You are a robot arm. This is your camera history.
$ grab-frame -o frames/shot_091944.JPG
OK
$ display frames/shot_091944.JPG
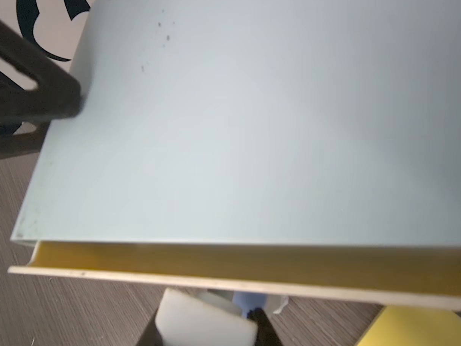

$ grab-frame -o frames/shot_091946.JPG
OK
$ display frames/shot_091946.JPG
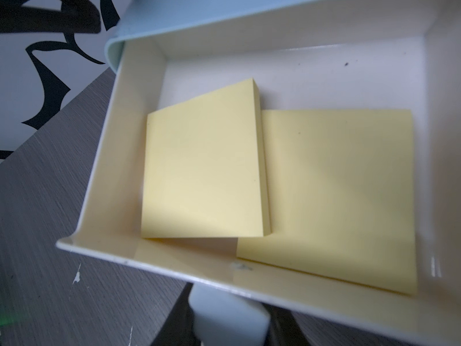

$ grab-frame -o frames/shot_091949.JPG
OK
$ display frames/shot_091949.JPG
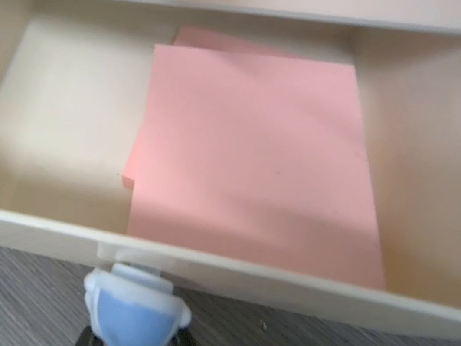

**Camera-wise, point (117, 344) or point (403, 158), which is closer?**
Point (117, 344)

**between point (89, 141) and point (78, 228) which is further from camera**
Point (89, 141)

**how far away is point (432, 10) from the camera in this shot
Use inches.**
3.7 inches

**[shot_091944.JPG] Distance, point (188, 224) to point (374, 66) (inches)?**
2.6 inches

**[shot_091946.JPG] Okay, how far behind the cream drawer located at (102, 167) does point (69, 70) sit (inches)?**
12.6 inches

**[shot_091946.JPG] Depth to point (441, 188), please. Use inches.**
3.2 inches

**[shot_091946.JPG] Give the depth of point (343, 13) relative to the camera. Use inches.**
3.7 inches

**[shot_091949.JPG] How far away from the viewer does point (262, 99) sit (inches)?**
4.7 inches

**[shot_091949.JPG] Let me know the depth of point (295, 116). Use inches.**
4.7 inches

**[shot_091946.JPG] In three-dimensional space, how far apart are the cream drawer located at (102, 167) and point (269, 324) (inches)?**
4.3 inches

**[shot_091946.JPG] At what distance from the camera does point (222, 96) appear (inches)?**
4.4 inches

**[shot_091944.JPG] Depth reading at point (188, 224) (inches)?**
2.8 inches

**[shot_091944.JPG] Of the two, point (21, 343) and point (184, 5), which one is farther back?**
Point (21, 343)

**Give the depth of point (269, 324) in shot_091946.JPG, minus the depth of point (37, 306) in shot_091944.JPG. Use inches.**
-8.3 inches

